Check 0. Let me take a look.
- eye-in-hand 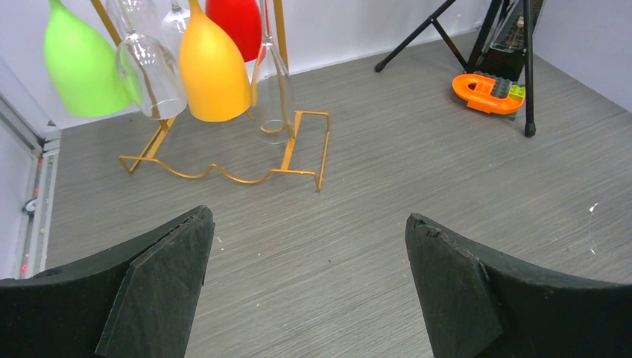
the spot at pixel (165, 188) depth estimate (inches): 21.8
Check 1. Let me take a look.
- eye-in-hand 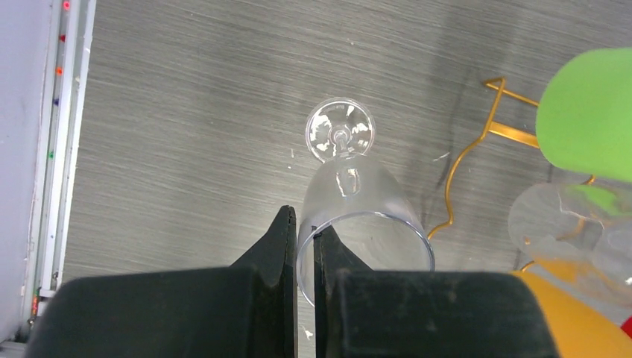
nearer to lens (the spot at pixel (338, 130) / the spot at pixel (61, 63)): spot at pixel (338, 130)
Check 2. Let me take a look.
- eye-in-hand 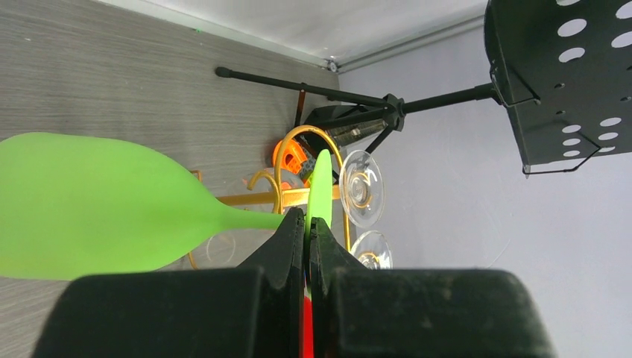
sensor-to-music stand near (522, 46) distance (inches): 13.4
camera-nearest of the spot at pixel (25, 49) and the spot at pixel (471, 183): spot at pixel (25, 49)
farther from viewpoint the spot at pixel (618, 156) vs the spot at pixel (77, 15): spot at pixel (618, 156)
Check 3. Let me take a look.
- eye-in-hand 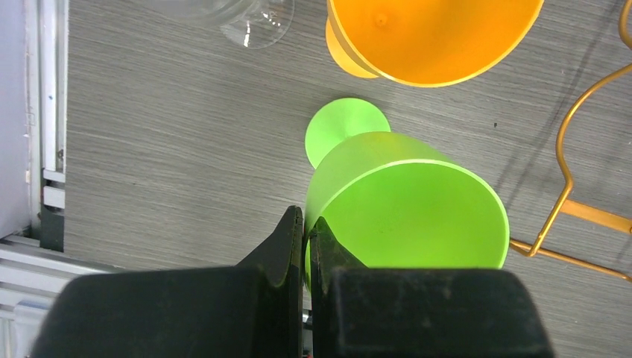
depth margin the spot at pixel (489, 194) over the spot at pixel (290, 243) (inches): 0.9
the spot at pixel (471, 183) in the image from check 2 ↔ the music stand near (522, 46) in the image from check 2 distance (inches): 18.8
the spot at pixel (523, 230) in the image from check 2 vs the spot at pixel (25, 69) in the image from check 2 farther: spot at pixel (523, 230) in the image from check 2
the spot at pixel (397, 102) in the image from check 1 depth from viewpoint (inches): 15.3
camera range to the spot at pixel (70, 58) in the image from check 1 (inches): 15.1
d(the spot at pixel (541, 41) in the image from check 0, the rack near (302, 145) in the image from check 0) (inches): 27.8
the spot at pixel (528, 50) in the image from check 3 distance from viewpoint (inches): 10.8
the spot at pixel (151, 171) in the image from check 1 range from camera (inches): 15.1
